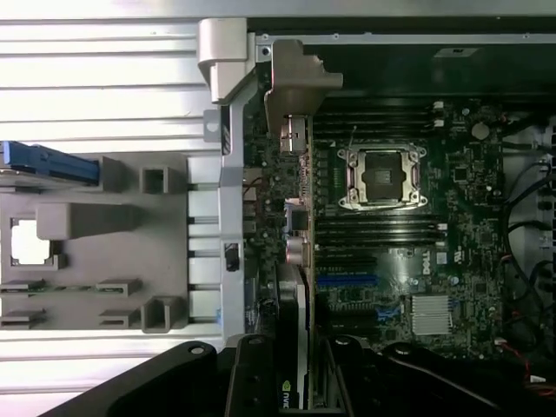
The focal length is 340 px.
Operator: I want to know how far the socket at (x=382, y=174) is from the camera.
(A) 72.1 cm
(B) 21.0 cm
(C) 11.3 cm
(D) 38.9 cm
Robot: D
Operator: Is the motherboard at (x=391, y=252) nearer the camera than the gpu at (x=297, y=304) is?
(A) No
(B) Yes
Robot: A
Operator: farther from camera: point (x=334, y=49) or point (x=524, y=185)?
(A) point (x=524, y=185)
(B) point (x=334, y=49)
Robot: A
Operator: is point (x=214, y=198) closer than 23 cm to the camera
(A) Yes
(B) No
Robot: B
Operator: Work out how far the gpu at (x=297, y=304) is from the motherboard at (x=391, y=252).
(A) 20.0 cm
(B) 28.7 cm
Robot: B
